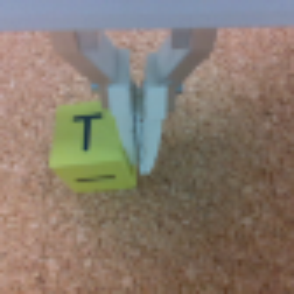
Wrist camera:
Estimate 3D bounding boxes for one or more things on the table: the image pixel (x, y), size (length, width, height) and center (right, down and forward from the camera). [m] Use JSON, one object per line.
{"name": "yellow cube", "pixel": [89, 155], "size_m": [0.033, 0.031, 0.042], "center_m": [-0.024, 0.003, 0.182]}

